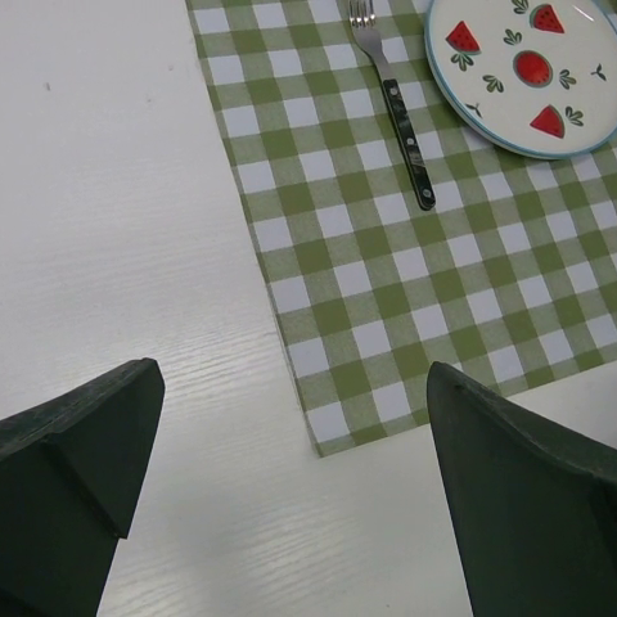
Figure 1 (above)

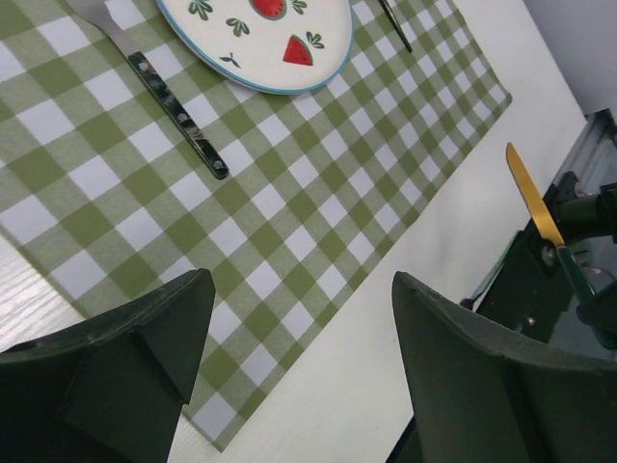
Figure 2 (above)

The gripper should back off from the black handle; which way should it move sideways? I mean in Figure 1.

left

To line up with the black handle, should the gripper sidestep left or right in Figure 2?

left

